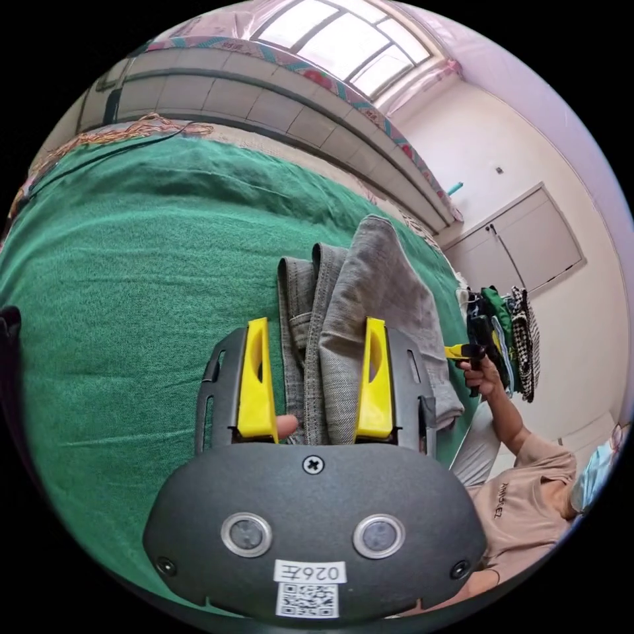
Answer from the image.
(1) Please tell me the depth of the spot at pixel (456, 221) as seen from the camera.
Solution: 249.4 cm
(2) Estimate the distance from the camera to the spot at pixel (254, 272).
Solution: 25.3 cm
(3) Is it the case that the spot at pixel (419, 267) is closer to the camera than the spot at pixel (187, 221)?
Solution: no
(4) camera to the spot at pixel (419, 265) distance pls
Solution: 73.7 cm
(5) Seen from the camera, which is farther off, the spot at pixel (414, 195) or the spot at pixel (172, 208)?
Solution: the spot at pixel (414, 195)
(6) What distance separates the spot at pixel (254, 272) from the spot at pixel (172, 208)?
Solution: 19.4 cm
